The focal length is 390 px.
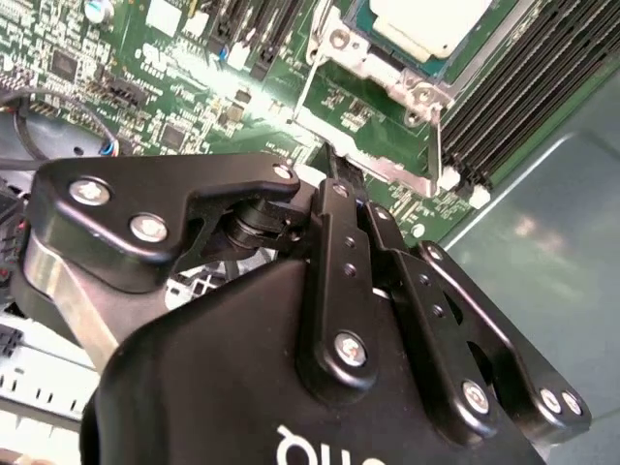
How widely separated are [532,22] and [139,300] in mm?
189

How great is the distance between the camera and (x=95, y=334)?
68mm

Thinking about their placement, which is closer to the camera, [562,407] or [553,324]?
[562,407]

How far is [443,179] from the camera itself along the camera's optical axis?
7.56 inches

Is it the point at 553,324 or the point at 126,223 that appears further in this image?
the point at 553,324

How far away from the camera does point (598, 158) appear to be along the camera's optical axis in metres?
0.166

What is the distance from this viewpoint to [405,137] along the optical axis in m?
0.199

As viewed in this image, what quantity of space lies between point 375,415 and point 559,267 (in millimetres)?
211

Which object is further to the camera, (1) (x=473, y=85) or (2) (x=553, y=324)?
(2) (x=553, y=324)

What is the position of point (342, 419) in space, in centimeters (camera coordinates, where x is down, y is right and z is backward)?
(3.1, 0.6, -6.3)

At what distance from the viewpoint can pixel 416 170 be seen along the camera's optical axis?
0.209 metres

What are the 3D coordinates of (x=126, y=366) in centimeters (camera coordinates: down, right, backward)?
(2.0, -2.7, -5.6)

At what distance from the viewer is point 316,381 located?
64 millimetres

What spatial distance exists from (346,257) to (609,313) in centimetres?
25.0

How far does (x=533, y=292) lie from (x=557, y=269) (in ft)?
0.070

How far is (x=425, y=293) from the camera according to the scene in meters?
0.096

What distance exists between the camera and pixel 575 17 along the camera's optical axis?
0.530 feet
